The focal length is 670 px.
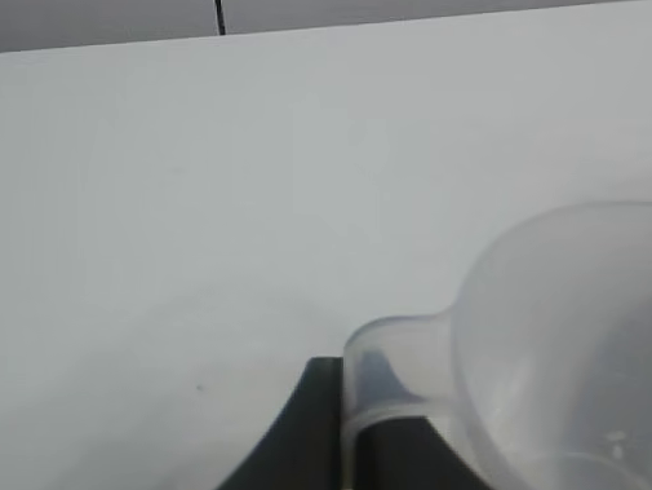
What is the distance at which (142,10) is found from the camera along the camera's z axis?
1.459 ft

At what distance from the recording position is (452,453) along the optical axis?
0.281ft

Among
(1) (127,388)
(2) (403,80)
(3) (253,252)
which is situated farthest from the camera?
(2) (403,80)

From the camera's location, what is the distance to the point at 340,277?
10.51 inches

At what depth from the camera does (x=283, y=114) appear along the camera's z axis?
13.65 inches

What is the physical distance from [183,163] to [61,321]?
0.10 meters

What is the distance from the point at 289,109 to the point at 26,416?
7.65 inches

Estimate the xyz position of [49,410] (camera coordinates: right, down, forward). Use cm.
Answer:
(-9.3, 5.6, 23.1)

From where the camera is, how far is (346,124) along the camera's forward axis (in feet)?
1.11

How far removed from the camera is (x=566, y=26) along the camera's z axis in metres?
0.40

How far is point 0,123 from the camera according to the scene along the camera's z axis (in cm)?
34.9

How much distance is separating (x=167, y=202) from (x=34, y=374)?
9.5 cm

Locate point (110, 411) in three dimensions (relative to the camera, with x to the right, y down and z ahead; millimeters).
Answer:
(-72, 56, 229)

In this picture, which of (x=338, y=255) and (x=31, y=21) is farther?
(x=31, y=21)

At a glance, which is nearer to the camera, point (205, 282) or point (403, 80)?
point (205, 282)

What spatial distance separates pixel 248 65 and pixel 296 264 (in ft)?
0.51

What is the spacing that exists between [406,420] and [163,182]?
24.0 cm

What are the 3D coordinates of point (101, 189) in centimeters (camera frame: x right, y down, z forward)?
(-10.2, -2.5, 31.1)

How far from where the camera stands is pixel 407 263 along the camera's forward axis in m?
0.27

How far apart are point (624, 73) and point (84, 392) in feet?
1.03

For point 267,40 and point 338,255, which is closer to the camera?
point 338,255

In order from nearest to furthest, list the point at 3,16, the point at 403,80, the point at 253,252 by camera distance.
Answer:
the point at 253,252, the point at 403,80, the point at 3,16

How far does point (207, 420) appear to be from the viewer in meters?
0.23
